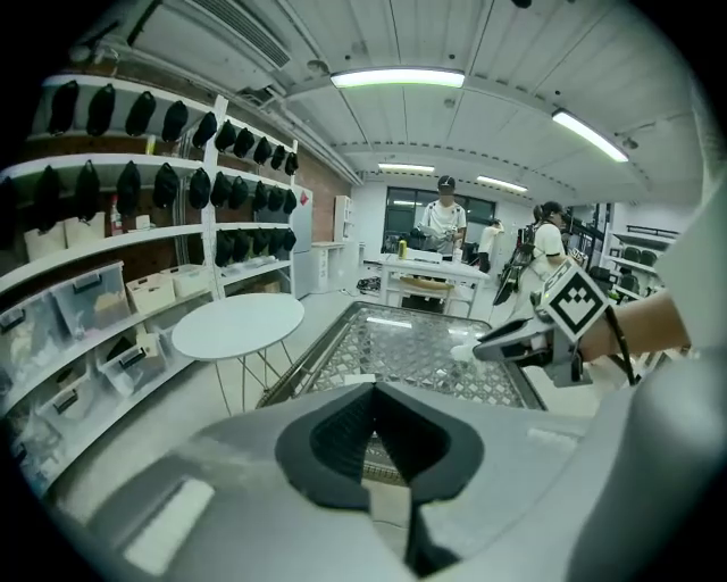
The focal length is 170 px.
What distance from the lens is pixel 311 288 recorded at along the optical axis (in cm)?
258.2

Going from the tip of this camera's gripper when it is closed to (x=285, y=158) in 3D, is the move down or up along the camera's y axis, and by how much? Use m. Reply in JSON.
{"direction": "up", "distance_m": 1.459}

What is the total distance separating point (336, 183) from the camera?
3.78 meters

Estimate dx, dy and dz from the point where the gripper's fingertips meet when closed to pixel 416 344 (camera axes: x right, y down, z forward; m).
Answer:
(0.146, 0.099, 0.418)

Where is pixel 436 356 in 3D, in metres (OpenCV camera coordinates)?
(0.205, 0.176, 0.478)

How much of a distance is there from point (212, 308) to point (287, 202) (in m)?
1.44

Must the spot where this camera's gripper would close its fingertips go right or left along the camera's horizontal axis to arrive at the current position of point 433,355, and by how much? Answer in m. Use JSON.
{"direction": "right", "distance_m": 0.187}

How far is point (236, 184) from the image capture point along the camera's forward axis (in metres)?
0.96

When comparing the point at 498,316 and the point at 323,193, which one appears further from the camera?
the point at 323,193

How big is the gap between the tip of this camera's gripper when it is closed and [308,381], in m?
0.33

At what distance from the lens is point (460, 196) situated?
13.253 ft

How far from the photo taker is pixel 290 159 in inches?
54.70

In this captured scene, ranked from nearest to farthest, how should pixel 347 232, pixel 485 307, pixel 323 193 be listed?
pixel 485 307 < pixel 323 193 < pixel 347 232

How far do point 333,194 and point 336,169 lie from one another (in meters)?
0.60

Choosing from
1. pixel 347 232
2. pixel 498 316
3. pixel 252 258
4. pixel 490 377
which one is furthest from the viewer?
pixel 347 232

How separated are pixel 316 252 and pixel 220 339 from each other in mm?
2418

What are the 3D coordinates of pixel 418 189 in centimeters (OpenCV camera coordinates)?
(135.7, -291.6, 407.5)

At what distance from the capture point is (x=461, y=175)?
11.129 feet

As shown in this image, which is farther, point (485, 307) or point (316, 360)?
point (485, 307)

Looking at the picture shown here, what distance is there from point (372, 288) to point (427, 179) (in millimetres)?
3488

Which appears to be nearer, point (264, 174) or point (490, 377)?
point (490, 377)

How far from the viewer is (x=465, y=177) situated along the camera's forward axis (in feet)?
11.42

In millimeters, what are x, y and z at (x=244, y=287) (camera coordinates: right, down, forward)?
(-1418, -120, 1725)

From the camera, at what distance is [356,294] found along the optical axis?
2.71 m

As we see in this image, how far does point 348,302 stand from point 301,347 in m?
1.09

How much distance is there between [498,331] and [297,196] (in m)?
2.23

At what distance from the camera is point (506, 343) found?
0.641 feet
